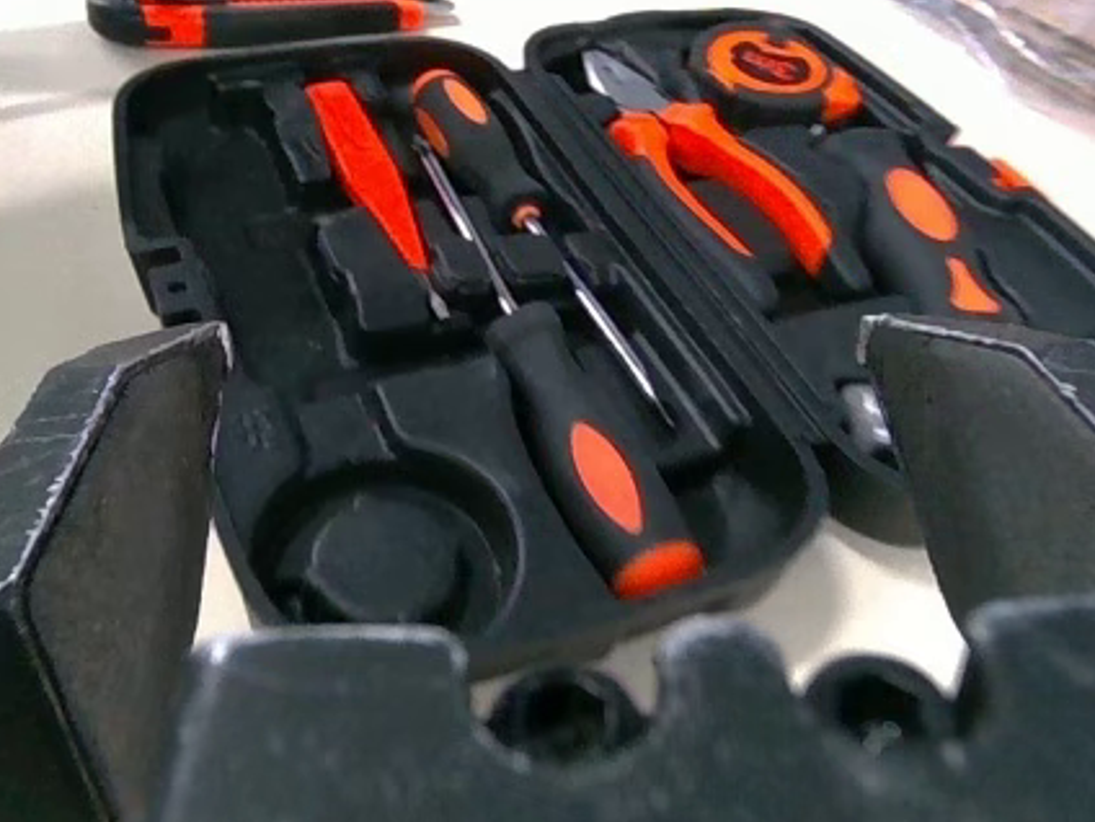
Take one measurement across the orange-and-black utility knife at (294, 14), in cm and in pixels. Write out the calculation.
True size ≈ 15.3 cm
Opposite edges: (89, 20), (450, 11)
Size in pixels = √((450 − 89)² + (20 − 11)²) = 361 px
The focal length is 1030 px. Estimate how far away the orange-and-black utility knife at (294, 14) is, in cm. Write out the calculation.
Distance from the camera = focal length × true size / size in pixels = 1030 × 15.3 / 361 = 43.7 cm
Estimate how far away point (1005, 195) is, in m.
0.339
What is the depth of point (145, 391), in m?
0.079
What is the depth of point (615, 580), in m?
0.217
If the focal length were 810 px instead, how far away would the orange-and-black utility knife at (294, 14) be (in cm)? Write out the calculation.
Distance from the camera = focal length × true size / size in pixels = 810 × 15.3 / 361 = 34.3 cm
